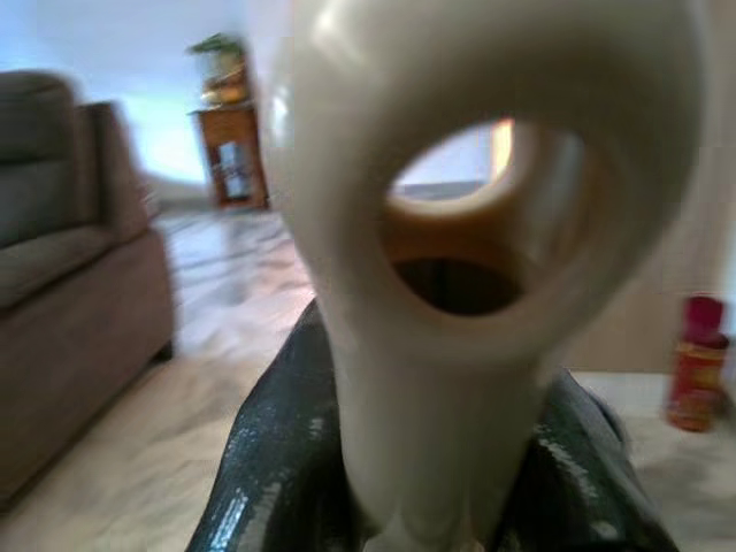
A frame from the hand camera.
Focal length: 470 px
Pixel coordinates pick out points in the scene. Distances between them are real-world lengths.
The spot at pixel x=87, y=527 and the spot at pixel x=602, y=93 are 111.6 cm apart.
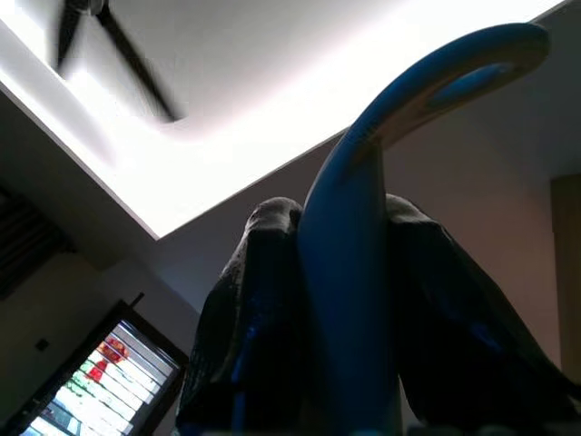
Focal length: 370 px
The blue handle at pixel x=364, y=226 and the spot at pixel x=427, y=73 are 2.9 cm apart.
